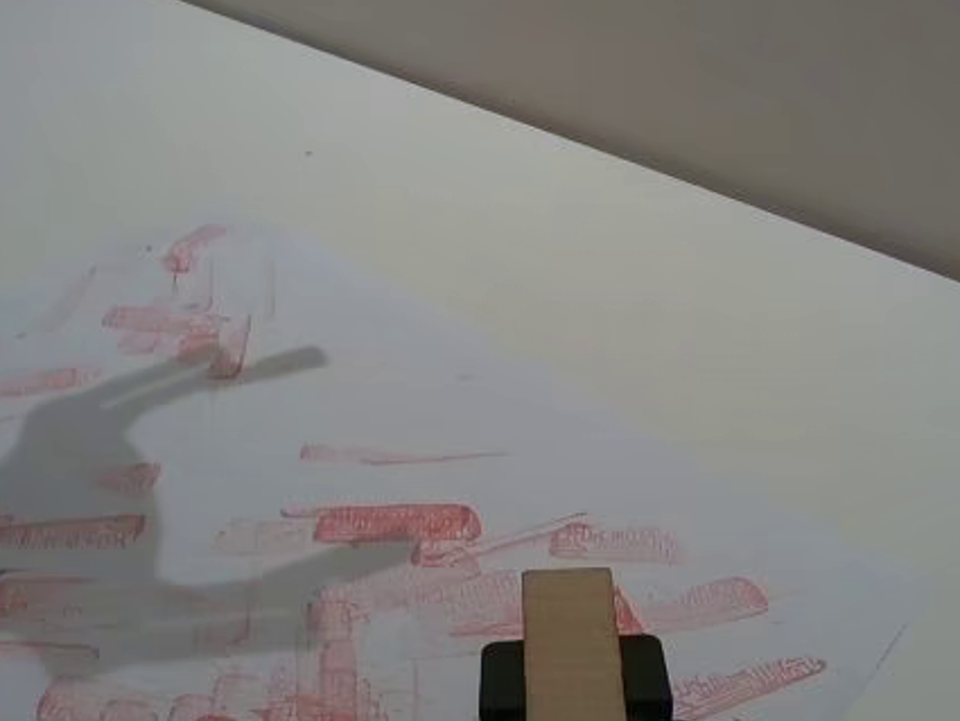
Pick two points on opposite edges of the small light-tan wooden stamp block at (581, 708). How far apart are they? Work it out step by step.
Actual size ~ 1.7 cm
Endpoints: (526, 711), (627, 707)
Apparent size = sqrt((627 - 526)**2 + (711 - 707)**2) = 101 px
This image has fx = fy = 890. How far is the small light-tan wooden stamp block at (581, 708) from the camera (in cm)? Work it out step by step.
Distance = focal length * actual size / apparent size = 890 * 1.7 / 101 = 15.0 cm
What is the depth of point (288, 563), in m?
0.222
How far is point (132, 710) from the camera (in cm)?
19.0
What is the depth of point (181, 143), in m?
0.396
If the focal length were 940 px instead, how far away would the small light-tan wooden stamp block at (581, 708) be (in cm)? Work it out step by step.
Distance = focal length * actual size / apparent size = 940 * 1.7 / 101 = 15.8 cm
